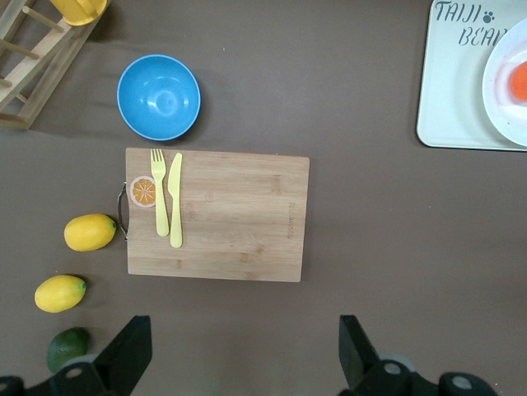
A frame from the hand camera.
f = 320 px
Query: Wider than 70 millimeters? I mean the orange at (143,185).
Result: nope
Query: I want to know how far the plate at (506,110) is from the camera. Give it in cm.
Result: 58.1 centimeters
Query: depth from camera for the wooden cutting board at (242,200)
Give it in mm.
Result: 586 millimeters
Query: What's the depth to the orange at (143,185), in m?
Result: 0.575 meters
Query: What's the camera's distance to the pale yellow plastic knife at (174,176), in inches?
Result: 22.6 inches
